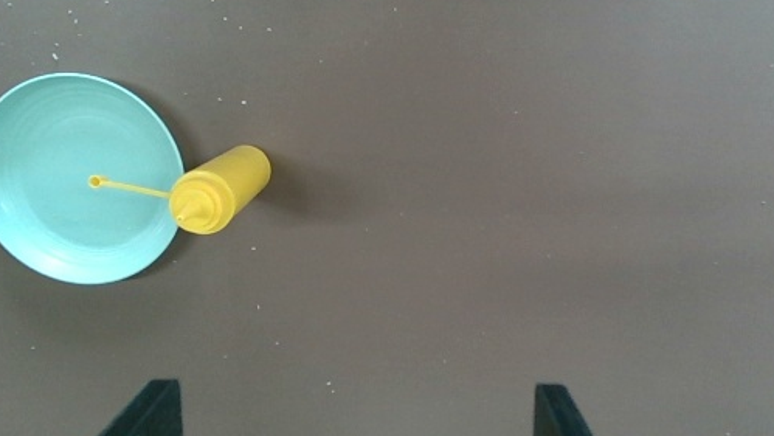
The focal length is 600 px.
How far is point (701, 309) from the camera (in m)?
0.597
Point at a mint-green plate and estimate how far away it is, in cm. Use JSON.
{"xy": [61, 129], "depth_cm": 55.8}
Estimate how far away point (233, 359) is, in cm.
60.9
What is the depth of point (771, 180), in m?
0.571
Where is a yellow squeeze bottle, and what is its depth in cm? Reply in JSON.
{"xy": [216, 190], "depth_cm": 42.9}
